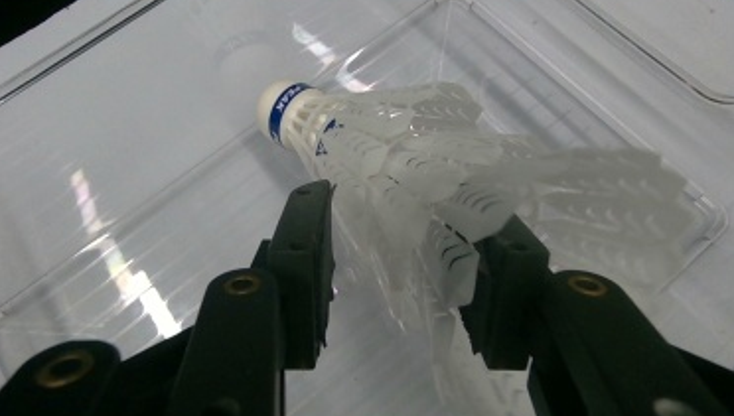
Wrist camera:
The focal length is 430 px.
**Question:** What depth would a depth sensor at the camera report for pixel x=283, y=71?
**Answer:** 19.7 cm

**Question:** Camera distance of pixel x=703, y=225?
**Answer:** 16.5 cm

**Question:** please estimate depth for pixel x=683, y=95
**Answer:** 18.2 cm

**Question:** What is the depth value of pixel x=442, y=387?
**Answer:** 14.9 cm

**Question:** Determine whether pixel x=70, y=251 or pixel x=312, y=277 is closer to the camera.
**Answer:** pixel x=312, y=277

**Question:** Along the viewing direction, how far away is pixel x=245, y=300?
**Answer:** 6.7 cm

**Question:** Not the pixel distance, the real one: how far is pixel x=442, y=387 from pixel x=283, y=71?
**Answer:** 14.9 cm

